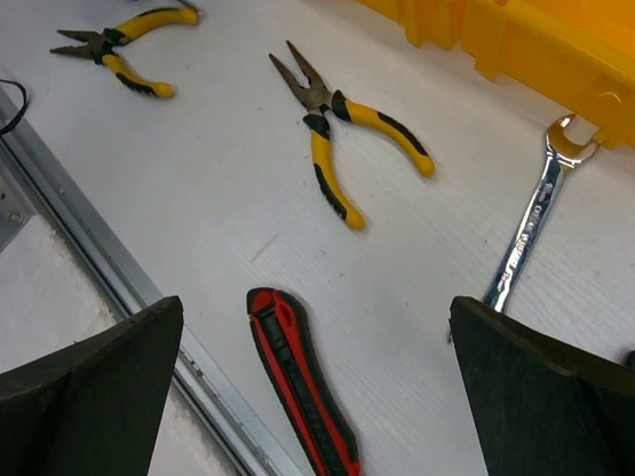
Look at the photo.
[request] Which one is closer to the lens, the point at (398, 426) or the point at (33, 215), in this image? Answer in a sentence.
[reply] Between the point at (33, 215) and the point at (398, 426), the nearer to the camera turns out to be the point at (398, 426).
[request] How much distance separates the camera from the yellow-black pliers at pixel (322, 152)? Answer in a sentence.
[reply] From the viewpoint of this photo, the yellow-black pliers at pixel (322, 152) are 0.325 meters away.
[request] whether the point at (627, 380) is farther from the viewer than the silver wrench at pixel (526, 224)
[reply] no
[request] How far away does the red utility knife at pixel (304, 389) sit from the point where this was shot? Answer in a sentence.
[reply] From the look of it, the red utility knife at pixel (304, 389) is 0.296 meters from the camera.
[request] Distance from camera to the point at (144, 172): does it exceed 0.8 meters?
[reply] no
[request] How far into the scene is the point at (204, 304), counting from the camera? Answer in a sentence.
[reply] Measured from the camera, the point at (204, 304) is 0.346 meters away.
[request] Find the distance between the point at (135, 393) and the camera. Answer in a sentence.
[reply] From the viewpoint of this photo, the point at (135, 393) is 0.112 meters away.
[request] Guess how far the point at (217, 221) is from the lens. Answer in a sentence.
[reply] Looking through the camera, the point at (217, 221) is about 0.354 meters away.
